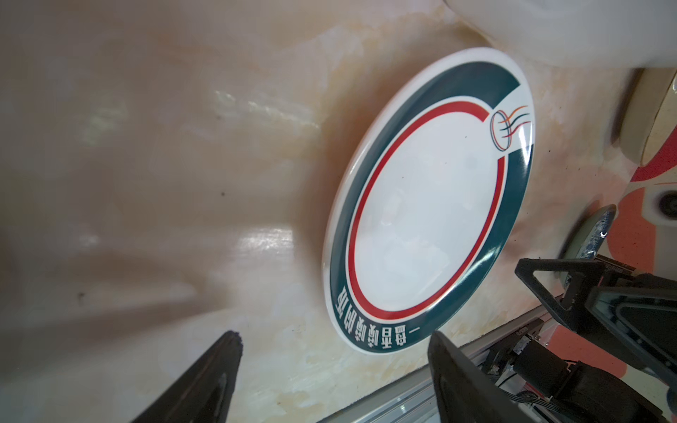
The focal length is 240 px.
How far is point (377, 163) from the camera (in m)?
0.114
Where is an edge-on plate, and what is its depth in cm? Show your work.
Pixel: (473, 84)
Endpoints: (350, 344), (507, 56)
Apparent size = √((507 − 350)² + (344 − 56)²) = 328 px
Real size ≈ 16.7 cm
Distance from the camera = focal length × real size / apparent size = 240 × 16.7 / 328 = 12.2 cm
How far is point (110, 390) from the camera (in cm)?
9.5
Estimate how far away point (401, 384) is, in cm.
23.8
